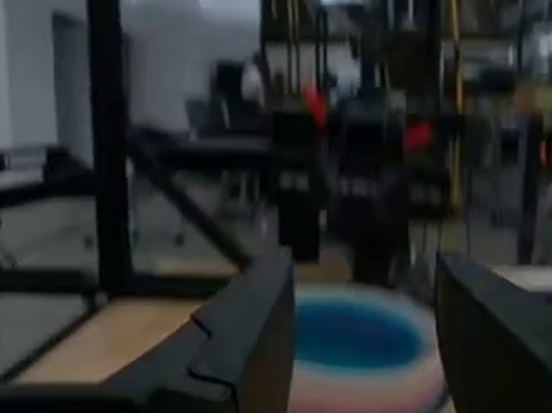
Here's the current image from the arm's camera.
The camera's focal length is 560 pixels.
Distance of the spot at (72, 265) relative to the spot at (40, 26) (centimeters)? It comes to 402.3 centimeters.
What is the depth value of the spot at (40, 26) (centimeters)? 428.6 centimeters from the camera.
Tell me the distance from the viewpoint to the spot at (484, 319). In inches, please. Maybe 3.0 inches.
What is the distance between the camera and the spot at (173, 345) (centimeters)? Estimated at 6.9 centimeters.
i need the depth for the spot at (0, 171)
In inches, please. Roughly 34.3 inches.
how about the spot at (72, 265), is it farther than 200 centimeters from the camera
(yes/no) No
